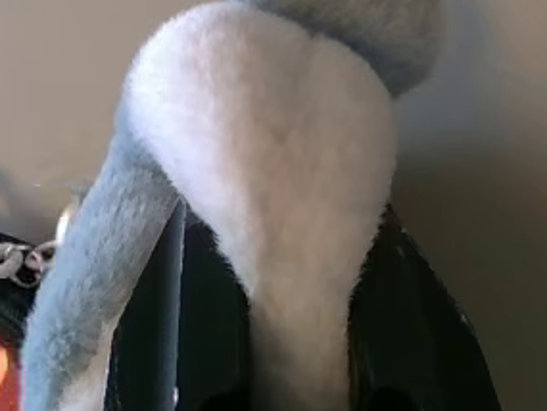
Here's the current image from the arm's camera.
point x=311, y=196 distance from viewpoint	9.8 centimeters
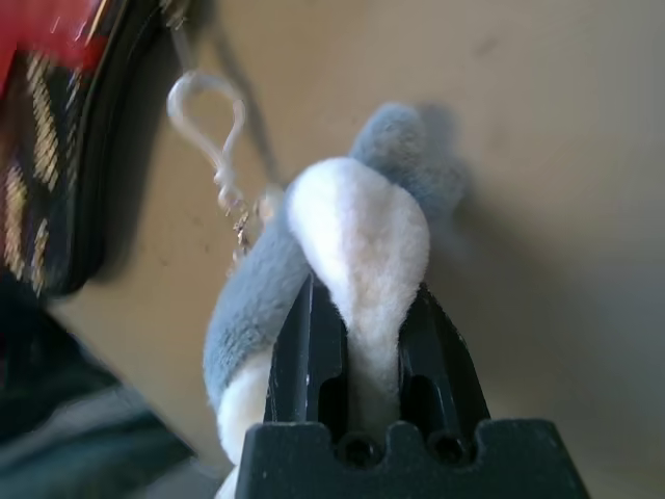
point x=270, y=318 distance from viewpoint	10.4 centimeters
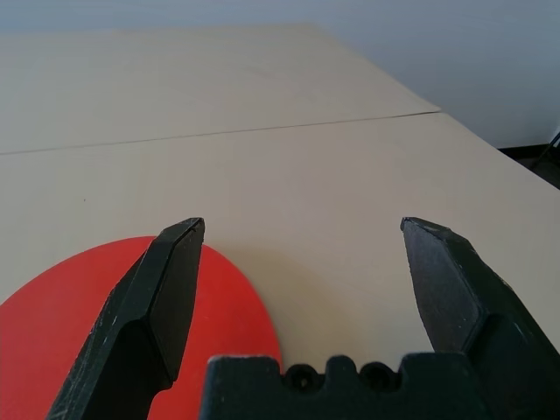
point x=517, y=311 distance from viewpoint	7.5 centimeters
